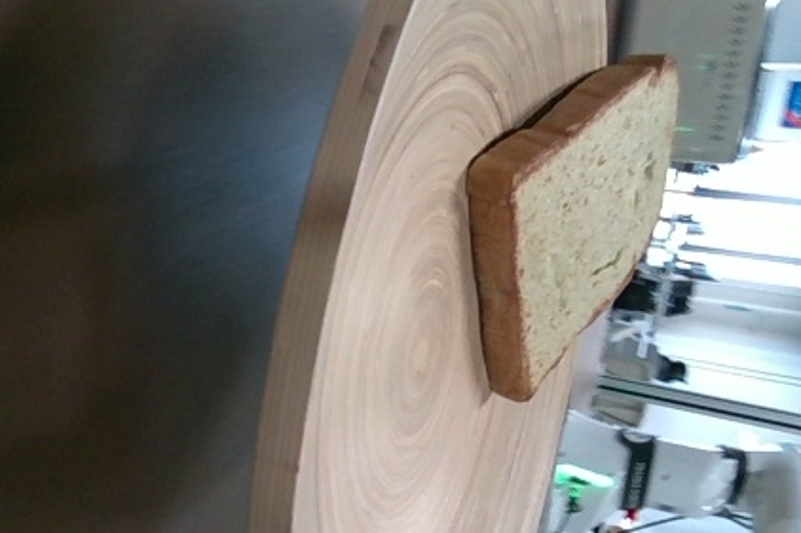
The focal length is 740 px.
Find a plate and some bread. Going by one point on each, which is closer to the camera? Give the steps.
Plate: at (414, 361), depth ≈ 21.8 cm
Bread: at (576, 219), depth ≈ 26.2 cm
Comparison: 21.8 < 26.2
Closer: plate
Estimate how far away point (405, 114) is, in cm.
17.5
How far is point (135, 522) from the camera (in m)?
0.21
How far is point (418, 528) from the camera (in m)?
0.24
